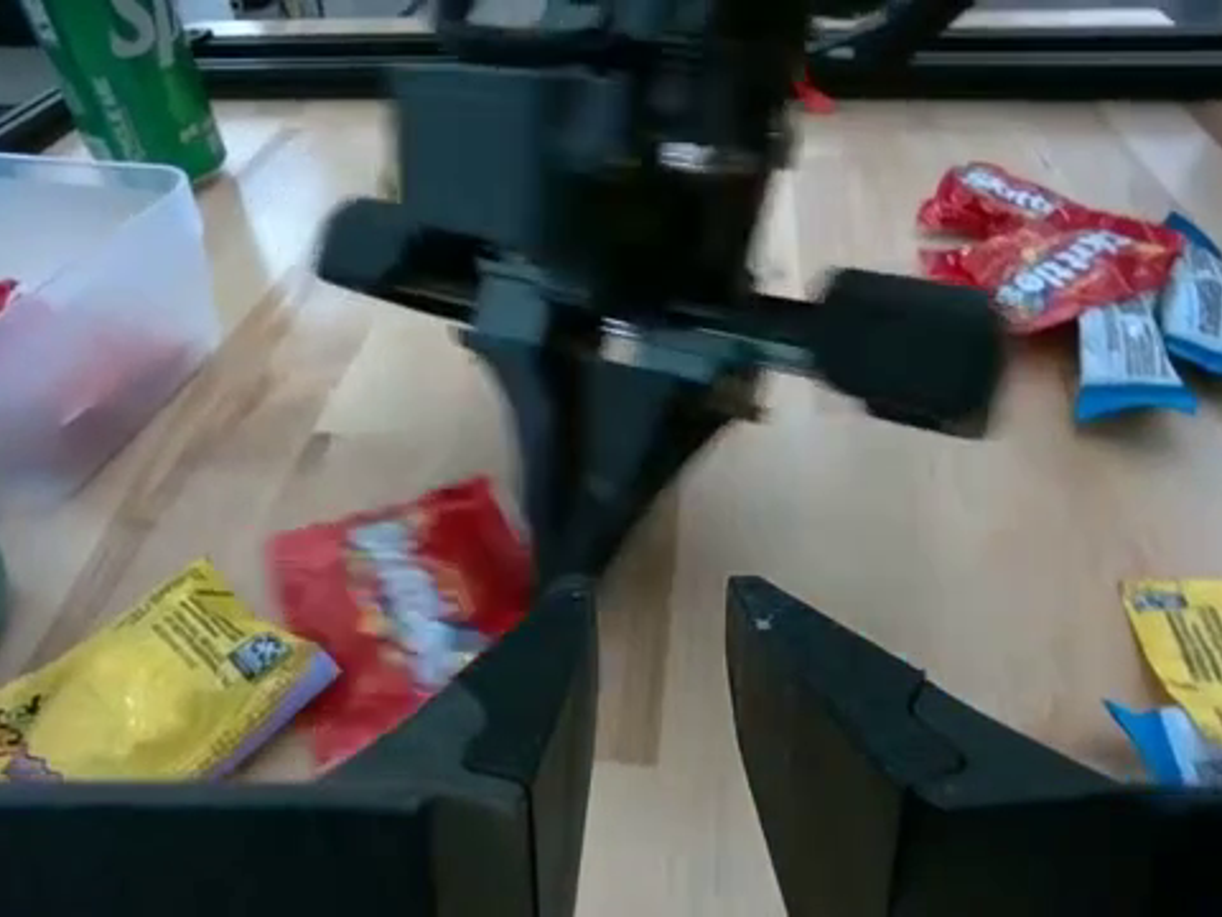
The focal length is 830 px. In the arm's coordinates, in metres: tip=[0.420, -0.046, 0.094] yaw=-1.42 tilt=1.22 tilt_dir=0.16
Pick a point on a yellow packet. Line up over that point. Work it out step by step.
Yellow packet: at (136, 689)
Where the gripper would land: (646, 911)
Offset right in the picture ≈ -0.120 m
Offset up in the picture ≈ 0.043 m
Picture right, in the arm's axes = (cos(yaw), sin(yaw)) = (cos(-1.42), sin(-1.42)) = (0.150, -0.989)
Picture up, in the arm's axes = (-sin(yaw), cos(yaw)) = (0.989, 0.150)
Move = offset right × picture right + offset up × picture up = -0.120 × (0.150, -0.989) + 0.043 × (0.989, 0.150) = (0.025, 0.125) m
Target = tip + move = (0.420, -0.046) + (0.025, 0.125) = (0.445, 0.079) m
Distance to move = √(0.025² + 0.125²) = 0.127 m
Lined up before the move (within 0.02 m)? 0.127 ≥ 0.02, so no
